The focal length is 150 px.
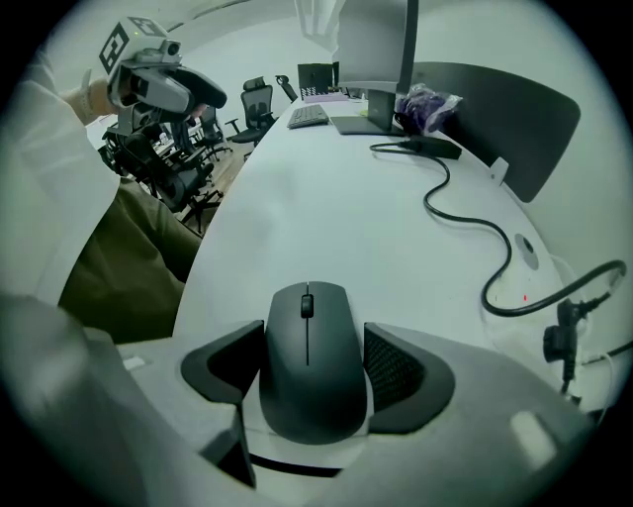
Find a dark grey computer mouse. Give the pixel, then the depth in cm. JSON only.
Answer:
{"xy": [309, 361], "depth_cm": 7.4}

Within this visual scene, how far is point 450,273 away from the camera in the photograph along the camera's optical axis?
114 mm

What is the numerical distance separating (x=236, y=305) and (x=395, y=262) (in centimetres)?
15.1

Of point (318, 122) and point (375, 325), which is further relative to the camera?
point (318, 122)

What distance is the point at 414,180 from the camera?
196 millimetres

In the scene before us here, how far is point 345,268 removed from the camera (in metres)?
0.132

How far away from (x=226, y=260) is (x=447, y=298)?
0.223 metres

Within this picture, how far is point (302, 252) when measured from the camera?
0.147 m

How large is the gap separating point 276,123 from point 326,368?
2.423ft

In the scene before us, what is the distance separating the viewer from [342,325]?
92mm

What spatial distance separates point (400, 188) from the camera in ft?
0.612

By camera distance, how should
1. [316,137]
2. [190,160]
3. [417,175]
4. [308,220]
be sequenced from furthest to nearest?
[190,160] > [316,137] > [417,175] > [308,220]

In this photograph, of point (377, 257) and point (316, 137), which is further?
point (316, 137)

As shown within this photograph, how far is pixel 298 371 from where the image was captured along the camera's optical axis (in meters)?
0.071

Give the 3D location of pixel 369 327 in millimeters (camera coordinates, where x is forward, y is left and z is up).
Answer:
(86, -36, -48)

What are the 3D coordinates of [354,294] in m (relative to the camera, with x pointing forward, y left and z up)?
(0.118, -0.034, -0.035)

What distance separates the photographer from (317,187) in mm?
203

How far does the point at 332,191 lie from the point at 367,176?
0.219 feet
